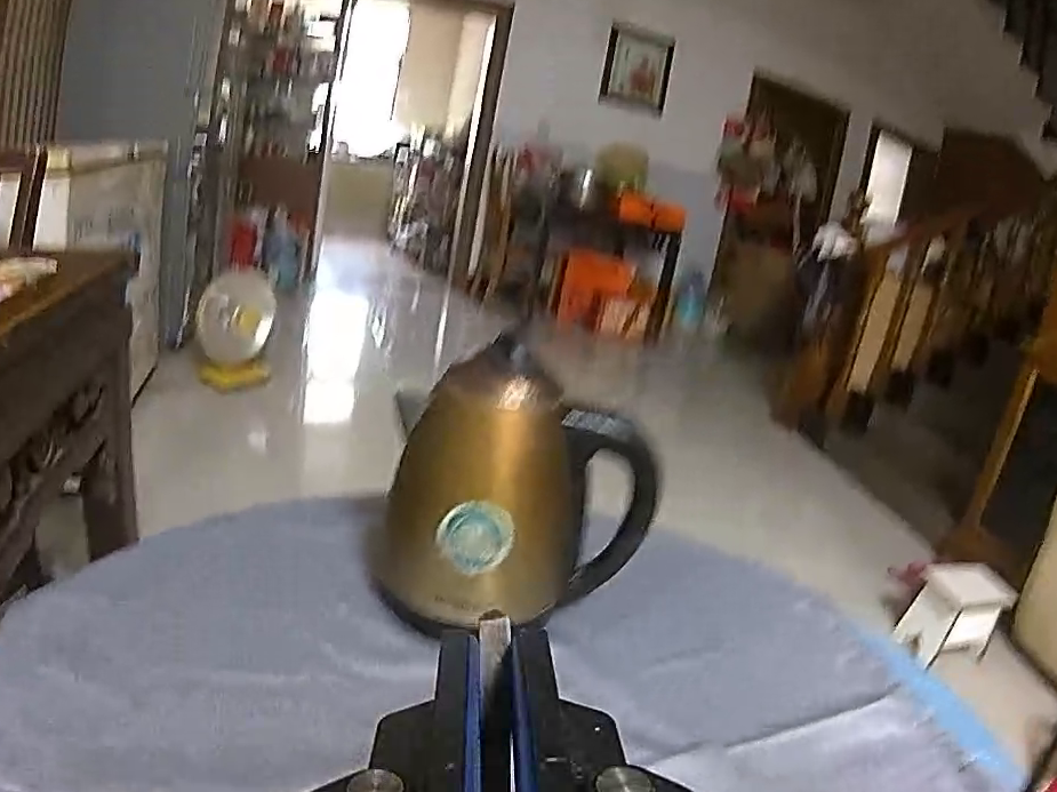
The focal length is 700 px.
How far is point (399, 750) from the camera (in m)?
0.087
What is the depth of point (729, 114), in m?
4.319
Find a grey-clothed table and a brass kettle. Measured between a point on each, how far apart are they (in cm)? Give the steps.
Grey-clothed table: pixel (210, 693), depth ~ 43.9 cm
Brass kettle: pixel (485, 521), depth ~ 50.5 cm
Offset in the image plane ~ 22.1 cm
Depth offset = 50.5 - 43.9 = 6.6 cm
Total distance = sqrt(offset in the image plane**2 + depth offset**2) = sqrt(22.1**2 + 6.6**2) = 23.1 cm
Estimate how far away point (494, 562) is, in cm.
51.5
